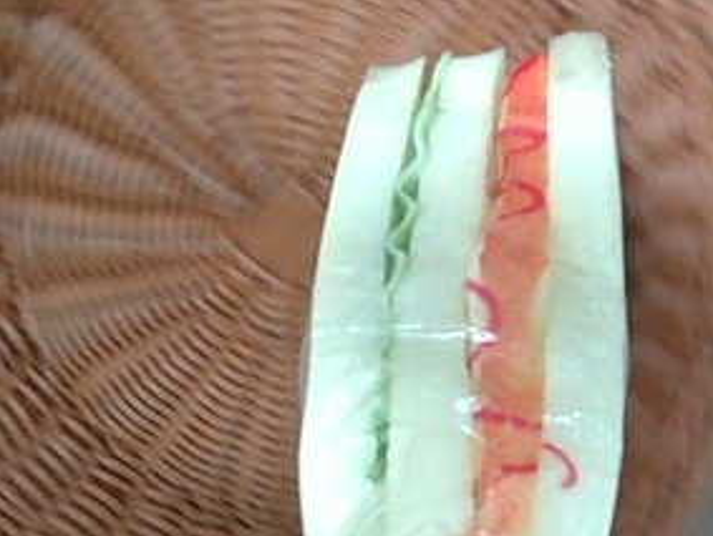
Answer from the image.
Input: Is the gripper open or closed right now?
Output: No gripper is visible
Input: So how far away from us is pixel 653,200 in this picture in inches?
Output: 11.2 inches
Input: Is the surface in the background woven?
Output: Yes, it has a woven, wicker-like texture.
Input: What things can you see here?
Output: A wrapped sandwich, a brown woven basket or tray
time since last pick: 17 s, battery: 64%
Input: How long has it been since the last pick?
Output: It has been 17 seconds since the last pick.
